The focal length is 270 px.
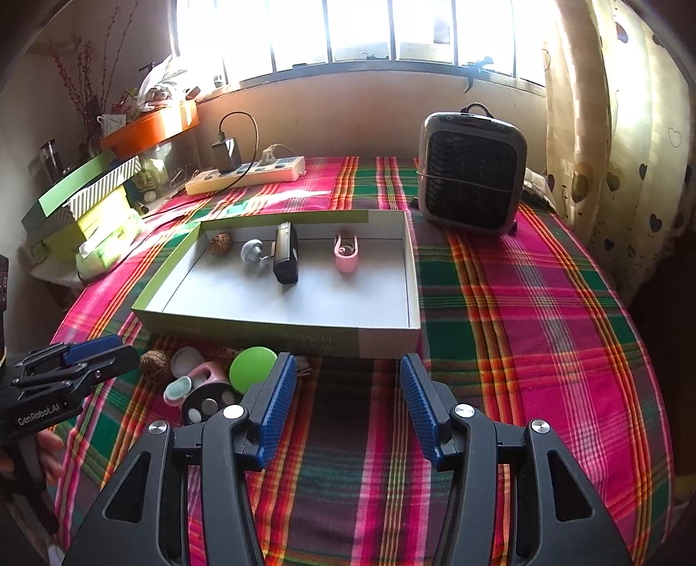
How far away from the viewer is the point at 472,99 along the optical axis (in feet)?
1.370

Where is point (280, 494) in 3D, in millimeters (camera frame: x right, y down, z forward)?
(-37, 116, 118)

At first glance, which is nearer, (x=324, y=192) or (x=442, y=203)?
(x=442, y=203)

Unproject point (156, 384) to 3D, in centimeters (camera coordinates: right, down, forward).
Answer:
(-15.6, 7.6, 17.1)

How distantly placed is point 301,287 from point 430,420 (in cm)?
18.1

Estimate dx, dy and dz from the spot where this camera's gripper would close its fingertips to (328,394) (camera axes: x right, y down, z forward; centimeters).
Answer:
(-1.2, 3.0, 3.6)

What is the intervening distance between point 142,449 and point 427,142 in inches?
12.06

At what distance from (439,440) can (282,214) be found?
10.07 inches

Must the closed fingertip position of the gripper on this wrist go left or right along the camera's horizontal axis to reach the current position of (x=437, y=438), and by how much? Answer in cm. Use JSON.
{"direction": "right", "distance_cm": 2.7}

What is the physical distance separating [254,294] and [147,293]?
109 mm

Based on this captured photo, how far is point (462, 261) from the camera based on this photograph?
24.7cm

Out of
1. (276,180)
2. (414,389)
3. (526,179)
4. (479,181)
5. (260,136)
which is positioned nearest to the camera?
(414,389)

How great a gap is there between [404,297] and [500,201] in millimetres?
148

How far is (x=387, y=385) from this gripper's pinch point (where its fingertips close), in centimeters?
5.1

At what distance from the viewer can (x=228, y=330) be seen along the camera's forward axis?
17.5 cm

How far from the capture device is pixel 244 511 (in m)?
0.042

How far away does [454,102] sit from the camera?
0.434 metres

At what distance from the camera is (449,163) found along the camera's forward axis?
235 mm

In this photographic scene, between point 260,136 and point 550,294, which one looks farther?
point 260,136

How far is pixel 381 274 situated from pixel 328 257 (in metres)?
0.058

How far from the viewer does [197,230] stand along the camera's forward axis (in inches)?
10.94

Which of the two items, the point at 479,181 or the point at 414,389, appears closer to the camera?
the point at 414,389

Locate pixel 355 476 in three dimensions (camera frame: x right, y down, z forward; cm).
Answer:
(0.6, 10.4, 12.5)

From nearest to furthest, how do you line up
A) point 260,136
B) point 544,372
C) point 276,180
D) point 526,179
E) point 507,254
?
point 544,372 → point 507,254 → point 526,179 → point 276,180 → point 260,136

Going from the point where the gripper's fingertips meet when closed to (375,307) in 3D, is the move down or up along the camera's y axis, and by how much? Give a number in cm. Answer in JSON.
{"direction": "up", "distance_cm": 2.4}

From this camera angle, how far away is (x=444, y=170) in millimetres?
242

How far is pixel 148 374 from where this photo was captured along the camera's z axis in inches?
6.14
